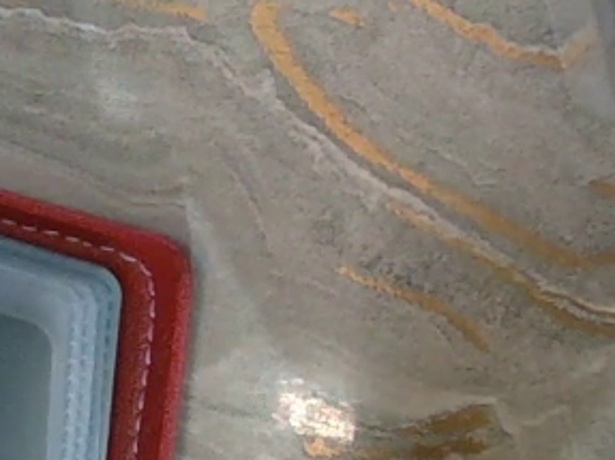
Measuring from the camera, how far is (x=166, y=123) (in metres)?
0.096

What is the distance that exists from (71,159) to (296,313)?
3.3cm

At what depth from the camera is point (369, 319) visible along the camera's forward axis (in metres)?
0.093

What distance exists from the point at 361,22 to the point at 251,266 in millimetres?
30

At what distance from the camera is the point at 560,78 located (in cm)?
7.9

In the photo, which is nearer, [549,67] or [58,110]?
[549,67]

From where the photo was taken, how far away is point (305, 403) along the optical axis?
0.098m

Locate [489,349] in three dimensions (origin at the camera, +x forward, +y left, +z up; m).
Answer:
(0.088, -0.019, -0.013)

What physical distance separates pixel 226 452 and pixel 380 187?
0.128 feet

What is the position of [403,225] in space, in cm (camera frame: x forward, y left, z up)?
(8.9, -1.0, 0.0)

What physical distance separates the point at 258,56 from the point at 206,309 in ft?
0.099

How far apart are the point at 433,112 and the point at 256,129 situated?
2.0 cm

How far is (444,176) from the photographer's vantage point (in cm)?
8.6

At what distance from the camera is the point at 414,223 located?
0.289 ft

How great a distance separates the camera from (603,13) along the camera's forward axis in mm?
76

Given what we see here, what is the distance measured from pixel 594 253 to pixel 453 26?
0.088 ft

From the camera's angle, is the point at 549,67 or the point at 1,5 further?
the point at 1,5

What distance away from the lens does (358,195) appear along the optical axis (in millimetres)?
90

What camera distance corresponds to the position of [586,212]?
8.1cm

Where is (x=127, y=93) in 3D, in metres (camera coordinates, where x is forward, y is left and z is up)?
(0.097, 0.020, 0.016)
